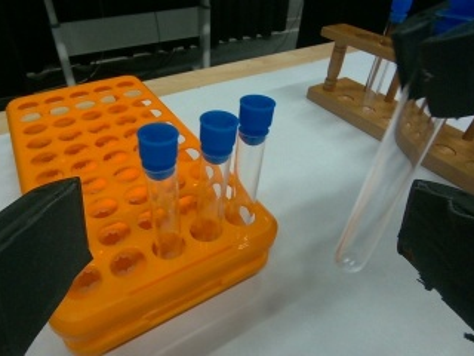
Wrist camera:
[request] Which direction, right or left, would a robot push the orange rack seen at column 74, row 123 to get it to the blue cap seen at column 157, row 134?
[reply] Right
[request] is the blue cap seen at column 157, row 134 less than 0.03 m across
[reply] Yes
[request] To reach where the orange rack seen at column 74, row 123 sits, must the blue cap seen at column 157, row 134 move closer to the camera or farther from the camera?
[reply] Farther
